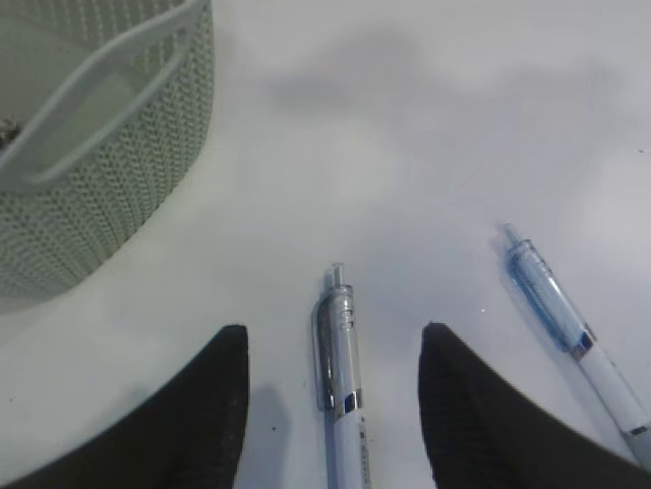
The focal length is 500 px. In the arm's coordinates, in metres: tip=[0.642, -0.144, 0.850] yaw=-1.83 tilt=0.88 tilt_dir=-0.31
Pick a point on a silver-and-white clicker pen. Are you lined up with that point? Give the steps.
Silver-and-white clicker pen: pixel (340, 386)
Going straight down, the gripper lands at: (318, 414)
Offset right in the picture ≈ 0.008 m
Offset up in the picture ≈ 0.008 m
Picture right, in the arm's axes = (cos(yaw), sin(yaw)) = (cos(-1.83), sin(-1.83)) = (-0.256, -0.967)
Picture up, in the arm's axes = (-sin(yaw), cos(yaw)) = (0.967, -0.256)
Move = offset right · picture right + offset up · picture up = 0.008 · (-0.256, -0.967) + 0.008 · (0.967, -0.256) = (0.006, -0.010) m
Target = tip + move = (0.642, -0.144) + (0.006, -0.010) = (0.648, -0.154) m
Length of the move = √(0.006² + (-0.010)²) = 0.012 m
Lined up (within 0.02 m)? 0.012 < 0.02, so yes
